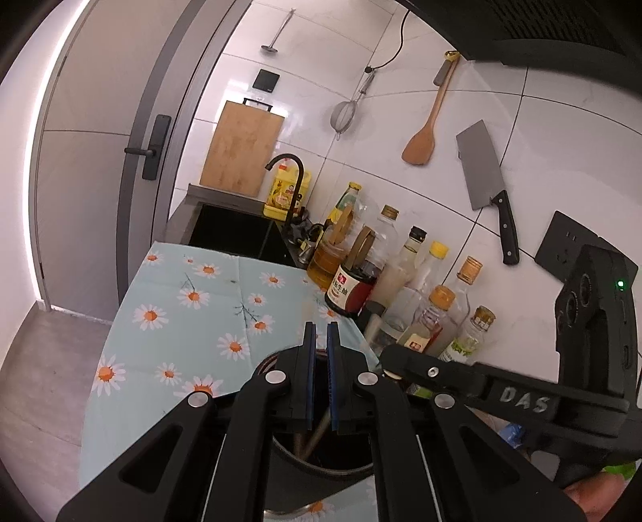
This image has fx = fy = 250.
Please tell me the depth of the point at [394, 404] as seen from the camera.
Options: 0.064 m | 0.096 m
0.064 m
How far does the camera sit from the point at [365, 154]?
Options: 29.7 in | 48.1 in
29.7 in
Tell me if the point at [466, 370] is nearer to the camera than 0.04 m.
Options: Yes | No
No
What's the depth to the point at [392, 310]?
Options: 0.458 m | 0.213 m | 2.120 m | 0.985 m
0.458 m
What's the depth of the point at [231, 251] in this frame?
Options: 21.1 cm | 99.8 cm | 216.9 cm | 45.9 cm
99.8 cm
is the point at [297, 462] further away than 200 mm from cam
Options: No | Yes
No
